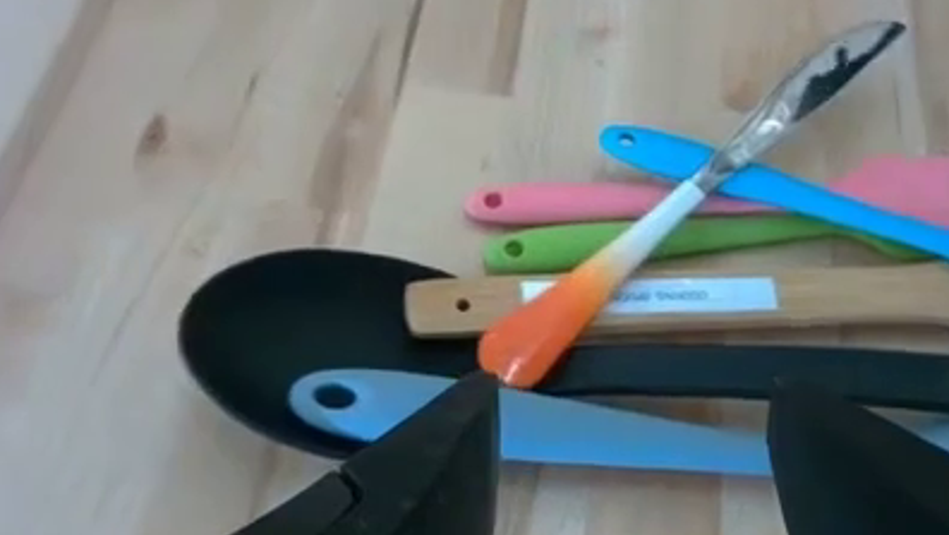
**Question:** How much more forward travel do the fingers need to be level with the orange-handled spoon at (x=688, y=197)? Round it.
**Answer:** around 18 centimetres

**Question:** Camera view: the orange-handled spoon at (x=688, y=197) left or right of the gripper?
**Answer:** right

